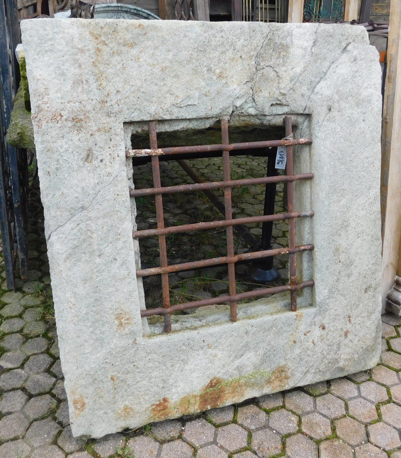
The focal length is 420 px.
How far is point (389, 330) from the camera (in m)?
2.77
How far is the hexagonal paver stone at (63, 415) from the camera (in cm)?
217.8
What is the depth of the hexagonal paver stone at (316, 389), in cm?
230.5
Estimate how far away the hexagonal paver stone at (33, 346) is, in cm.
274.6
